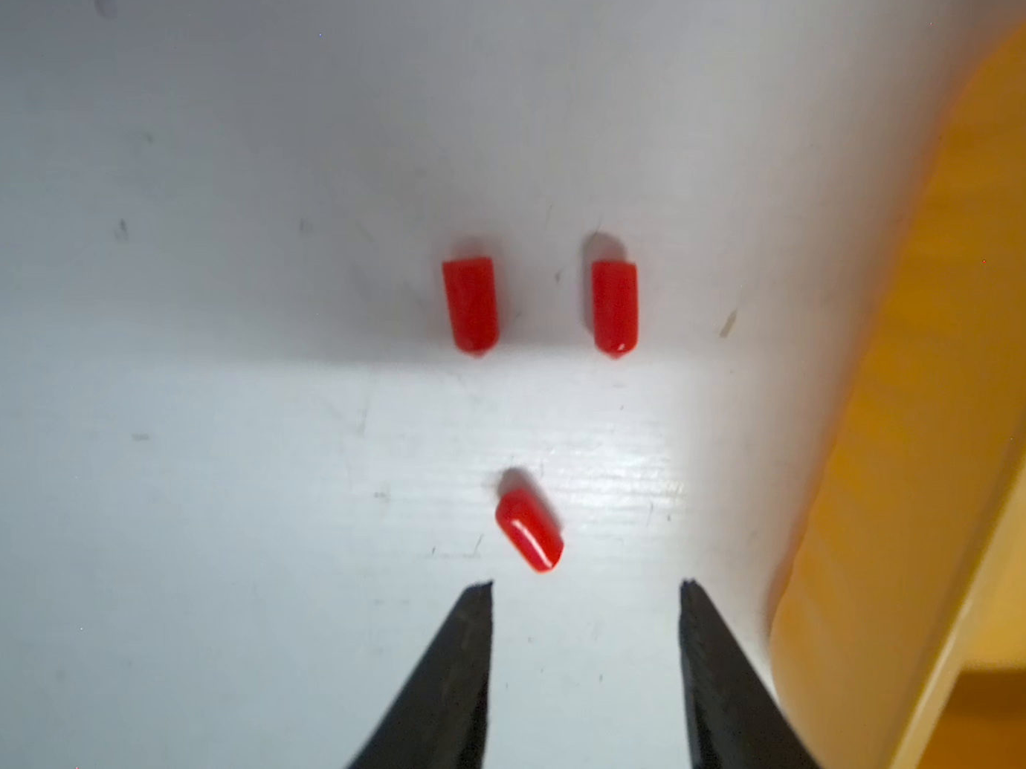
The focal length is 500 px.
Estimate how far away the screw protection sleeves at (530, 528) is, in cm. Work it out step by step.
Actual size ≈ 2.4 cm
Endpoints: (505, 494), (556, 563)
Size in the image = sqrt((556 - 505)^2 + (563 - 494)^2) = 86 px
Depth = focal length * actual size / size in the image = 500 * 2.4 / 86 = 14.0 cm
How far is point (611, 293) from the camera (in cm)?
13.0
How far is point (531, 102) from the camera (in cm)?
12.5
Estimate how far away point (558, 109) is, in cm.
12.6
